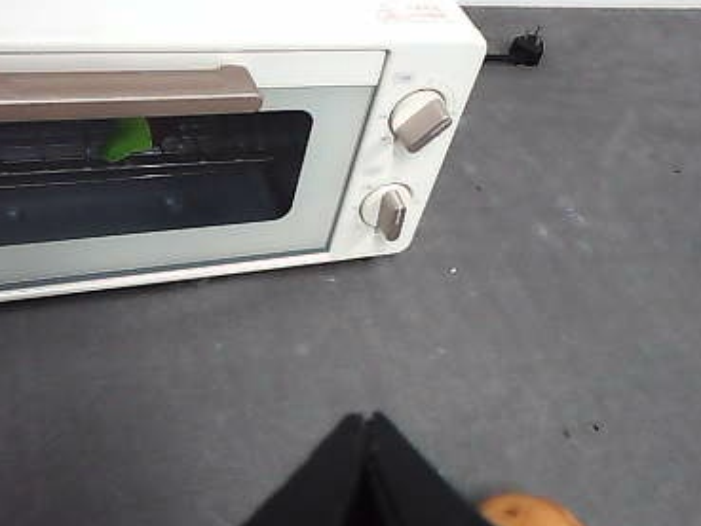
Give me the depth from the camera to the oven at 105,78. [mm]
About 411 millimeters
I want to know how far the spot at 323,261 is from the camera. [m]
About 0.598 meters
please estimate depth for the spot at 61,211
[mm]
About 506 millimeters
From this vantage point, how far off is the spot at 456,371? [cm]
About 59.2 centimeters
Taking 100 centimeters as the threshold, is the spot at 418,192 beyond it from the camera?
Nope
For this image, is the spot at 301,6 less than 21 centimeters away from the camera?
Nope
